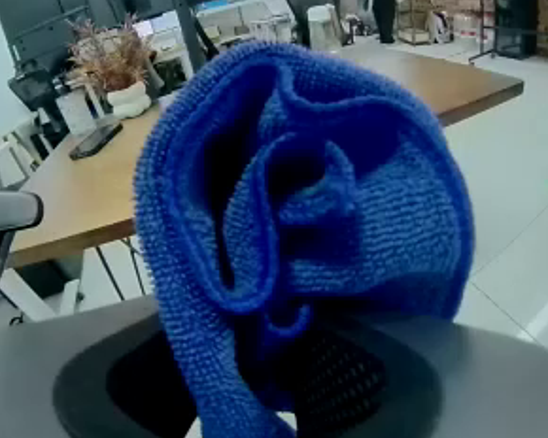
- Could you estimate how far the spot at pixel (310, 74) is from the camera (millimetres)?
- That's 67 millimetres.
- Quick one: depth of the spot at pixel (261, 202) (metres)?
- It's 0.069 metres away.
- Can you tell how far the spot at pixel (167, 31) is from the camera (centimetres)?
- The camera is 228.4 centimetres from the spot at pixel (167, 31).
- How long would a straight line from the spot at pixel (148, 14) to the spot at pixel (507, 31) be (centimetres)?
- About 342.1 centimetres apart.
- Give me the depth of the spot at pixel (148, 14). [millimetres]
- Estimated at 777 millimetres.
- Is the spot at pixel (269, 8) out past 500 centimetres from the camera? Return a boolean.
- False
